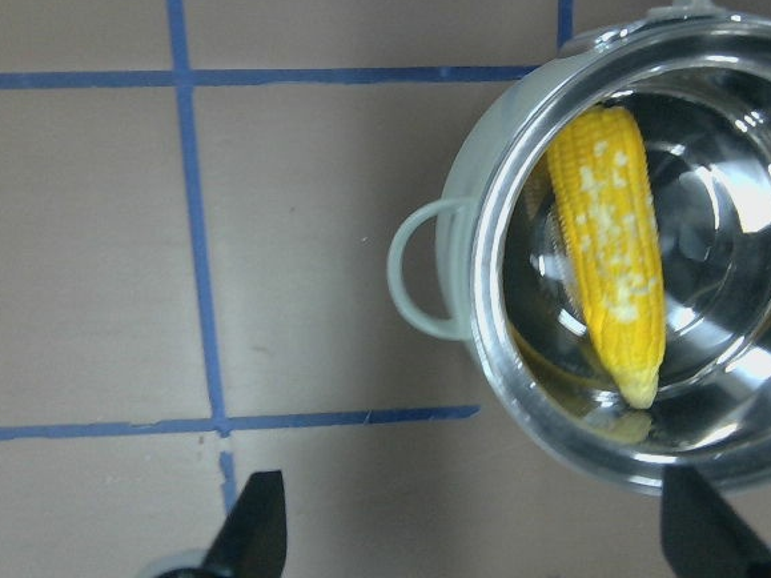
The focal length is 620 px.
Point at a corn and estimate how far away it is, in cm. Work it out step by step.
Pixel: (595, 157)
Opposite edges: (573, 267), (657, 249)
Apparent span = √((657 − 573)² + (267 − 249)²) = 86 px
Real span ≈ 4.8 cm
Distance from the camera = focal length × real span / apparent span = 620 × 4.8 / 86 = 34.6 cm
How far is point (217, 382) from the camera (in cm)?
46.4
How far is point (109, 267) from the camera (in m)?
0.436
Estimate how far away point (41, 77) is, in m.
0.400
